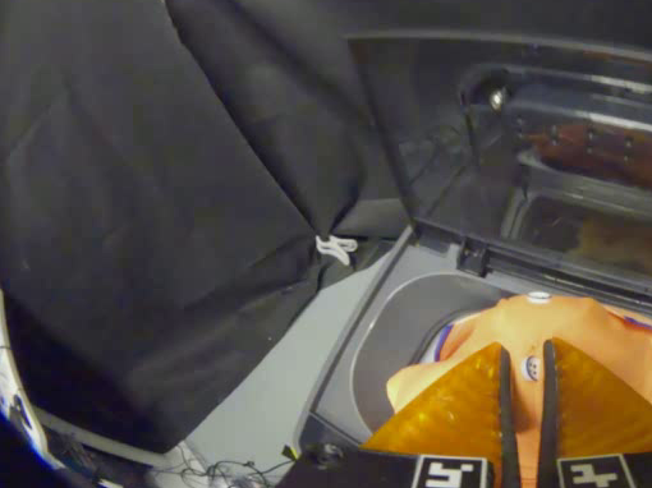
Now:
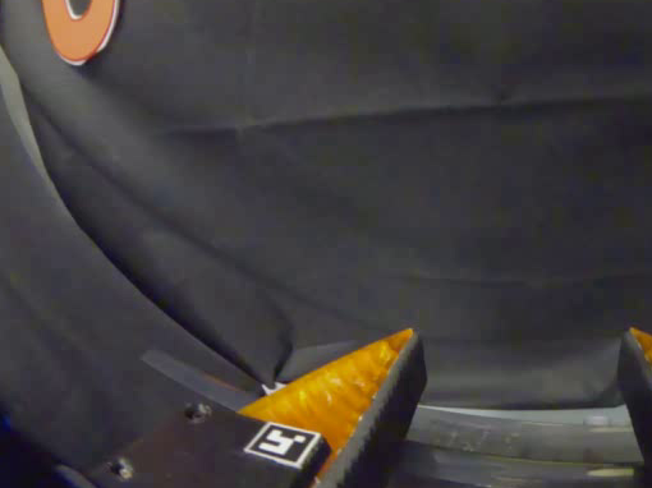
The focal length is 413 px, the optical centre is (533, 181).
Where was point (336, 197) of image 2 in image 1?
[465, 32]
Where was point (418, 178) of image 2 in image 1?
[543, 20]
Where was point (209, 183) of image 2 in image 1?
[339, 17]
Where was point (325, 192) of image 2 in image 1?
[455, 26]
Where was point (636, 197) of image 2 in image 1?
out of view
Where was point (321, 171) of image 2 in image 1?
[459, 7]
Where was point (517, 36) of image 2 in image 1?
out of view
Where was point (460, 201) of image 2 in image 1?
[573, 44]
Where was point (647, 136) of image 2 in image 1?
out of view
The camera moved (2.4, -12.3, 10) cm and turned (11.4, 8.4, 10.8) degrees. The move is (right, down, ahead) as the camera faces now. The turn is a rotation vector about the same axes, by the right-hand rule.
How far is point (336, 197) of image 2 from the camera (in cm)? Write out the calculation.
Match in image 1: (465, 32)
Lens distortion: too large to triangulate
Depth by eye ≈ 44.4 cm
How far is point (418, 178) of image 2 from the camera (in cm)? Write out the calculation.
Match in image 1: (543, 20)
Lens distortion: too large to triangulate
Depth by eye ≈ 41.5 cm
